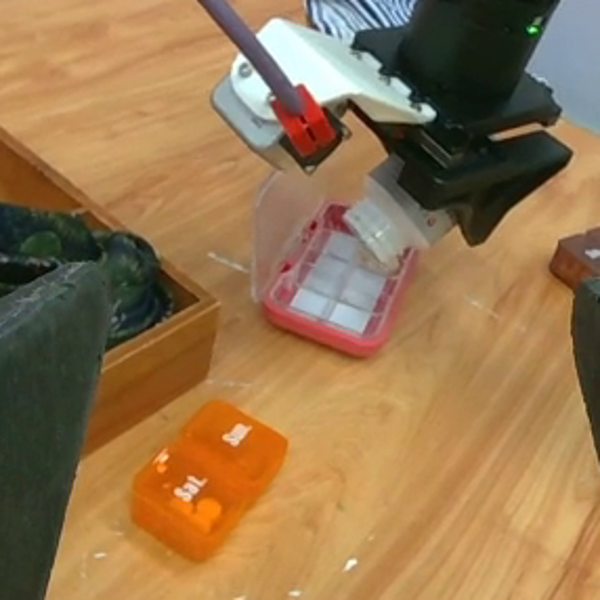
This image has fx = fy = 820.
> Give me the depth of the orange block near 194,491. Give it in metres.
approx. 0.310 m
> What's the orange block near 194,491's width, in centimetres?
approx. 3.8 cm
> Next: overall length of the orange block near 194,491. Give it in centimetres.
approx. 5.8 cm
